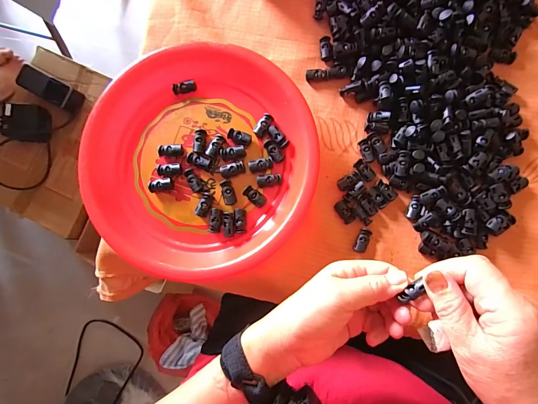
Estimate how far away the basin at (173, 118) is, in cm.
36.2
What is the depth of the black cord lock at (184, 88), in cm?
37.6
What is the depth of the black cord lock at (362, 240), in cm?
35.8
